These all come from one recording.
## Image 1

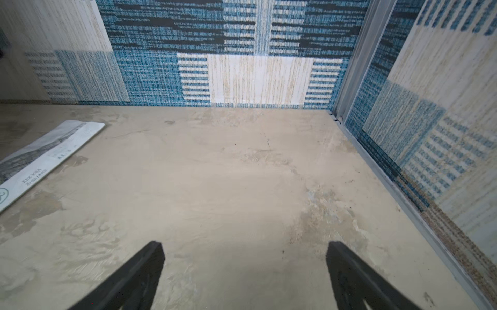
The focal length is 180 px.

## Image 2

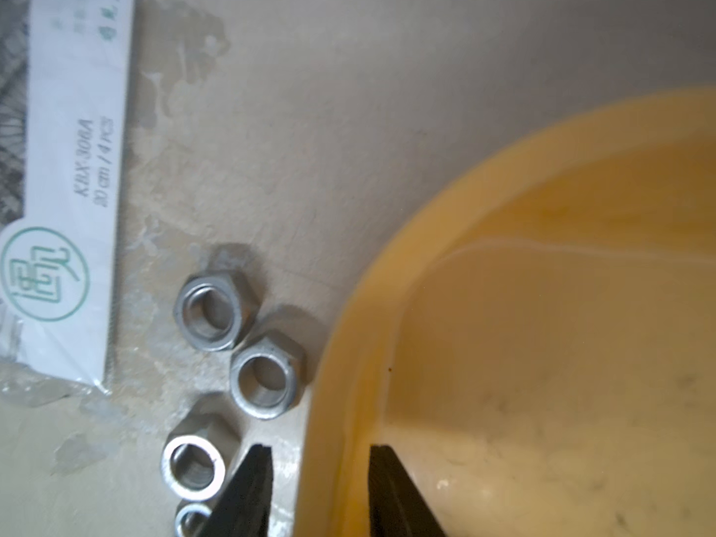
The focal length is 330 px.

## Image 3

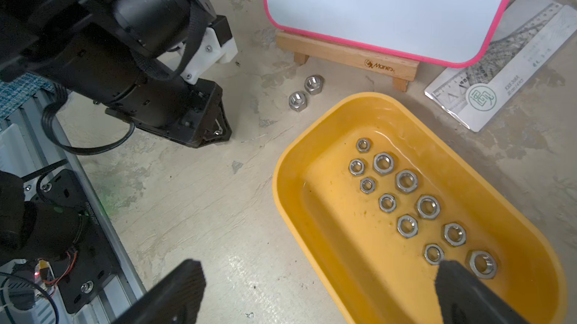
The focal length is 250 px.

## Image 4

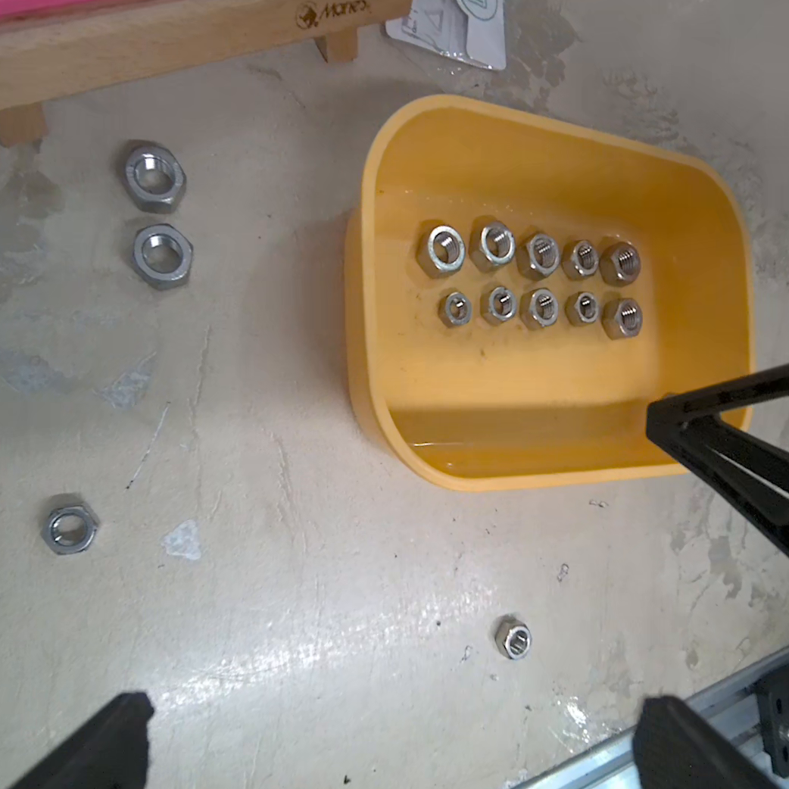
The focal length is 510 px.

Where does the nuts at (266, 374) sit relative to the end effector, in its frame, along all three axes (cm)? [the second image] 2.0 centimetres to the left, 0.6 centimetres up, 3.0 centimetres forward
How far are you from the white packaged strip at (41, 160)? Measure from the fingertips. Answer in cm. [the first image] 36.2 centimetres
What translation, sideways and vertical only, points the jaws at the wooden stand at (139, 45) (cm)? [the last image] 9.5 centimetres to the left, 12.2 centimetres up
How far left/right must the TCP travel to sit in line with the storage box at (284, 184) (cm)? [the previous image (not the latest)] 4.1 centimetres to the left
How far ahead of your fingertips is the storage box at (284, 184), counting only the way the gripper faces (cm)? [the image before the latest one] 16.6 centimetres
